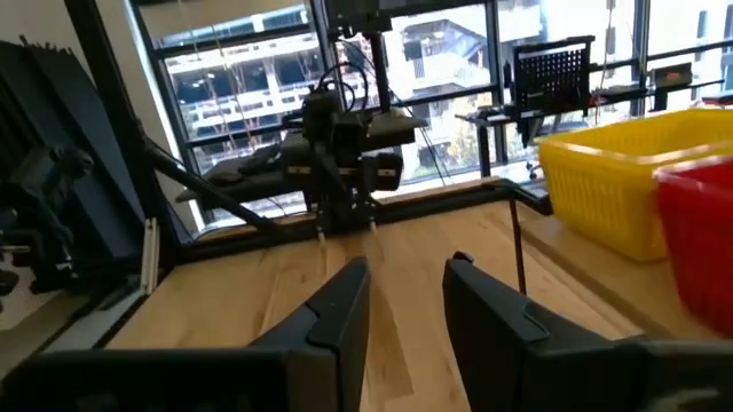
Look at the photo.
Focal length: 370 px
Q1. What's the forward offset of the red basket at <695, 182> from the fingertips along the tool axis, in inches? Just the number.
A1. 2.6

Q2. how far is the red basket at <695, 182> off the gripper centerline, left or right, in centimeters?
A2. right 13.7

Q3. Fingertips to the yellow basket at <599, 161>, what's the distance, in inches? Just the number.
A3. 7.8

